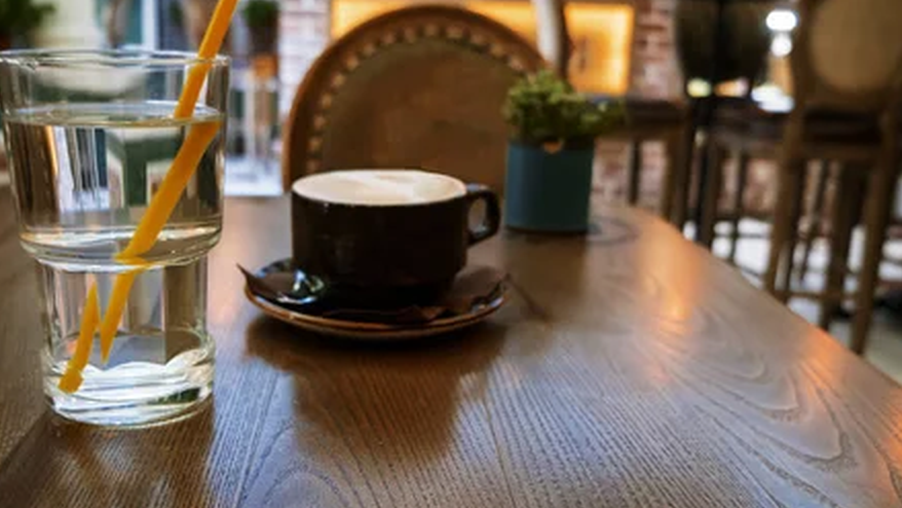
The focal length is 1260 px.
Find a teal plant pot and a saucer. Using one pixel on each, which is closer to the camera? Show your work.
Teal plant pot: at (549, 188), depth ≈ 103.8 cm
Saucer: at (368, 321), depth ≈ 73.2 cm
Depths: 73.2 < 103.8
Answer: saucer
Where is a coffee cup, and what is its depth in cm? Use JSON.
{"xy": [387, 233], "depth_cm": 73.3}
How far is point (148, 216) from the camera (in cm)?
61.6
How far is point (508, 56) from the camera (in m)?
1.43
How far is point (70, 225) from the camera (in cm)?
63.2
